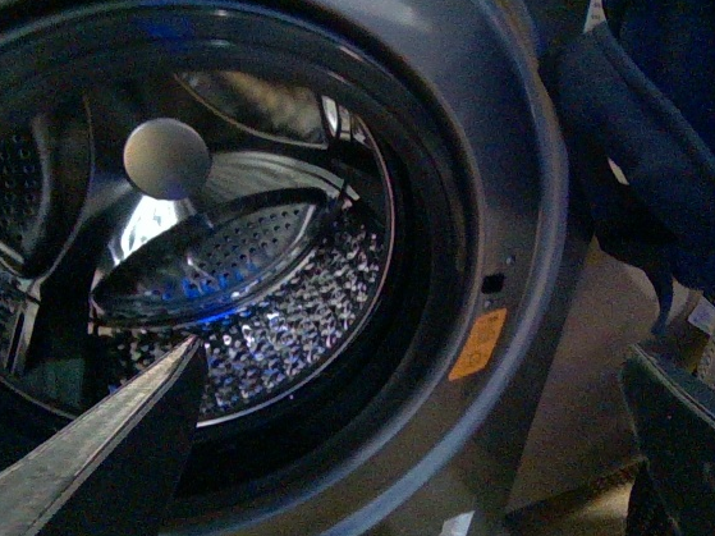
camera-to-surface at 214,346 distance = 75.5 centimetres
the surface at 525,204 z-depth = 37.0 centimetres
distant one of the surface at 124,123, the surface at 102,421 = the surface at 124,123
